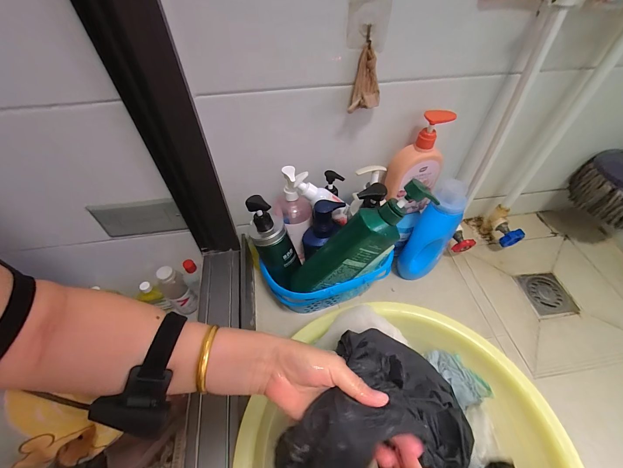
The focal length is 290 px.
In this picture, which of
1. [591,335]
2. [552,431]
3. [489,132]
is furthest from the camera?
[591,335]

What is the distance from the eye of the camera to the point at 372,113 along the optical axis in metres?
0.51

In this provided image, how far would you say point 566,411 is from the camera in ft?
1.62

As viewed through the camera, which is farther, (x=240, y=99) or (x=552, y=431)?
(x=240, y=99)

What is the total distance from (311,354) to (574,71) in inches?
24.86

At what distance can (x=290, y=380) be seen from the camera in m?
0.29

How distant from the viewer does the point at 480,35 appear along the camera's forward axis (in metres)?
0.43

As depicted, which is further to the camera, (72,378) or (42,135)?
(42,135)

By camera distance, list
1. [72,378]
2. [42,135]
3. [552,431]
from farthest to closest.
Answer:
[42,135]
[552,431]
[72,378]

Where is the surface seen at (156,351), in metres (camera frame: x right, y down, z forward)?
(-0.148, 0.112, 0.275)

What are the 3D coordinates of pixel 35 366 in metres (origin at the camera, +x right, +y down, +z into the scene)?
(-0.228, 0.109, 0.238)

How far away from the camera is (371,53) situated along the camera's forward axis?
414 mm

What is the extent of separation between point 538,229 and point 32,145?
3.568 feet

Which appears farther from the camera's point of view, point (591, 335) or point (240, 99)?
point (591, 335)

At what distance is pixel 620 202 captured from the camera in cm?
59.5

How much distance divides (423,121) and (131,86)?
1.521 feet

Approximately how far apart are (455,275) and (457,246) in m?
0.07

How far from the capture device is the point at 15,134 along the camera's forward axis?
16.87 inches

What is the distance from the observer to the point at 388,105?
1.628ft

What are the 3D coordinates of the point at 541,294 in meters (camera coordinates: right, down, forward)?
(0.525, 0.139, 0.657)

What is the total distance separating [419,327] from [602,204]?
1.767 ft

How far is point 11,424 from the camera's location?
10.69 inches

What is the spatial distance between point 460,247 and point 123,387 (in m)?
0.65
